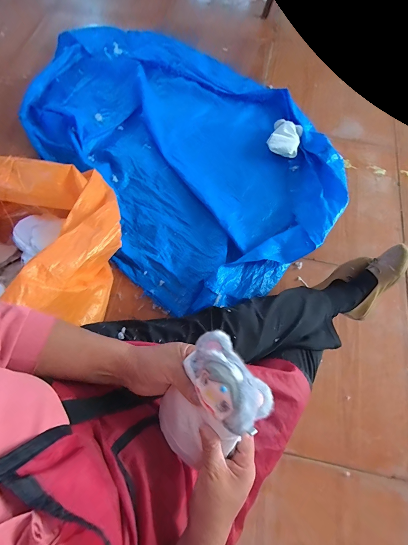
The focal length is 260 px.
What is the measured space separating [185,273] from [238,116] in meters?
0.767

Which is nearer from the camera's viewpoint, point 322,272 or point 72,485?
point 72,485

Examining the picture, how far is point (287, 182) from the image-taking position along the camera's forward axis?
1016 millimetres

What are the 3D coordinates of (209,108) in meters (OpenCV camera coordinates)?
(0.023, -0.728, 1.139)

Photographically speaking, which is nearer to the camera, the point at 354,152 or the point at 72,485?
the point at 72,485

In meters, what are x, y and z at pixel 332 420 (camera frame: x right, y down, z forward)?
(0.368, 0.425, 0.736)

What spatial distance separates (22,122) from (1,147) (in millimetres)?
200

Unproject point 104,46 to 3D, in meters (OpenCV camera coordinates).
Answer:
(-0.463, -1.050, 1.193)

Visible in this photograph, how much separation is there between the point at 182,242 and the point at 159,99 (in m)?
0.678

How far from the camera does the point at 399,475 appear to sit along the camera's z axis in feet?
2.250

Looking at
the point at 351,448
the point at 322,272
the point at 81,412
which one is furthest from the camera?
the point at 322,272

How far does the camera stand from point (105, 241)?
2.066 ft

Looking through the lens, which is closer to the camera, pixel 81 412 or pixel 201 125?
pixel 81 412

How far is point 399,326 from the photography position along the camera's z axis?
0.829m

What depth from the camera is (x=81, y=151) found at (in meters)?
1.015

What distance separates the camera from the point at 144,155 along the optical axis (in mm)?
1041

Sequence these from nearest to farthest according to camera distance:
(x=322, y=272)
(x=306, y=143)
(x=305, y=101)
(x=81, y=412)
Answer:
1. (x=81, y=412)
2. (x=322, y=272)
3. (x=306, y=143)
4. (x=305, y=101)

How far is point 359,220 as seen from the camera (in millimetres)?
964

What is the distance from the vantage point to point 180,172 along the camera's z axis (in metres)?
1.015

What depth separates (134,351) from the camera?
35.3cm

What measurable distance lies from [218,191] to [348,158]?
0.563 meters

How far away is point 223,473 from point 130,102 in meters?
1.287

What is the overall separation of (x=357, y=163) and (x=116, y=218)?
981 mm
